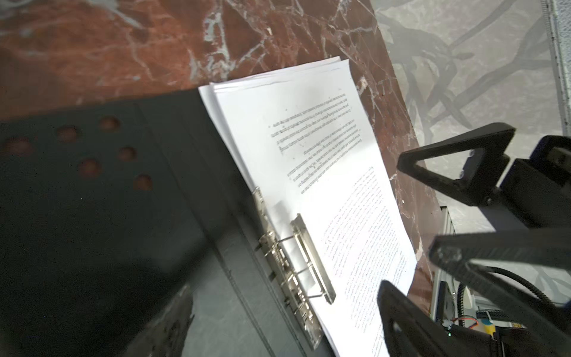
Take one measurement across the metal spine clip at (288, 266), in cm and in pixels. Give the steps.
Real size ≈ 3.6 cm
Edge pixels: (272, 274), (317, 254)
Size in pixels = √((317 - 272)² + (274 - 254)²) = 49 px
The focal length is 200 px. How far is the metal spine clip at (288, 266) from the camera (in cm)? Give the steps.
Distance from the camera = focal length · real size / size in pixels = 200 · 3.6 / 49 = 14.7 cm
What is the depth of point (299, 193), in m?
0.171
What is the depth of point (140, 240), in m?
0.098
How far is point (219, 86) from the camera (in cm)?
13.5
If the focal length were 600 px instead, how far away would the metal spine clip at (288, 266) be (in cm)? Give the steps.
Distance from the camera = focal length · real size / size in pixels = 600 · 3.6 / 49 = 44.1 cm
